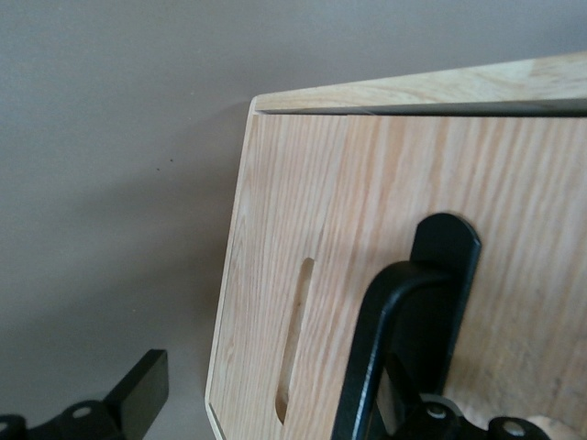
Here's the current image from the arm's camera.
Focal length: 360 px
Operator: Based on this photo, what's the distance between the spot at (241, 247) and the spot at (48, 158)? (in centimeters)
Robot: 16.8 cm
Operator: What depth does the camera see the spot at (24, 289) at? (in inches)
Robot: Close to 11.3 in.
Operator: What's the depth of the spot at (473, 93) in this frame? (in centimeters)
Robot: 13.4 cm from the camera.
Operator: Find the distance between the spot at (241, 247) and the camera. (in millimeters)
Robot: The depth is 328 mm.
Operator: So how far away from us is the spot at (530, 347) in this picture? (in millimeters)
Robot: About 112 mm from the camera.
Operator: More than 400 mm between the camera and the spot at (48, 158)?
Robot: no
